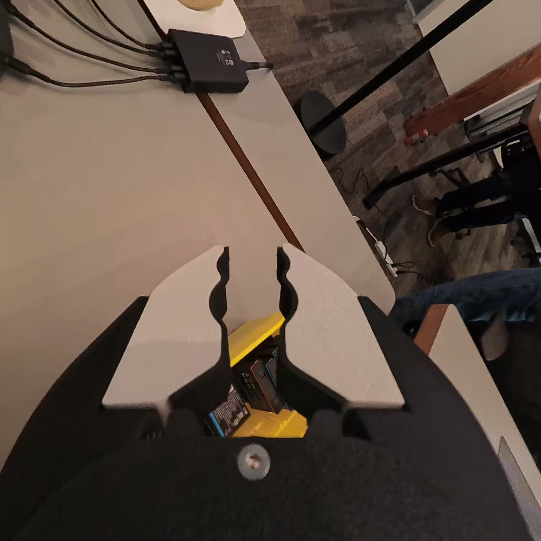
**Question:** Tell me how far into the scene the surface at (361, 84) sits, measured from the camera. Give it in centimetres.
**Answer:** Approximately 204.0 centimetres

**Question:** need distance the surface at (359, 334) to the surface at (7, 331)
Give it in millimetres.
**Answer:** Approximately 290 millimetres

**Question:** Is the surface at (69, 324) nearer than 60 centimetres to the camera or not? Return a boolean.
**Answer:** True

